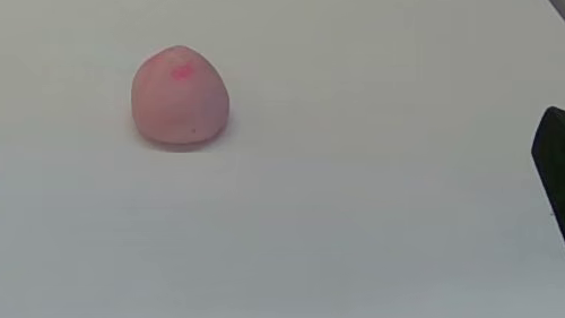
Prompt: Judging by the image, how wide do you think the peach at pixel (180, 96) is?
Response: 5.6 cm

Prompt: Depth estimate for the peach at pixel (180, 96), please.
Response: 40.4 cm

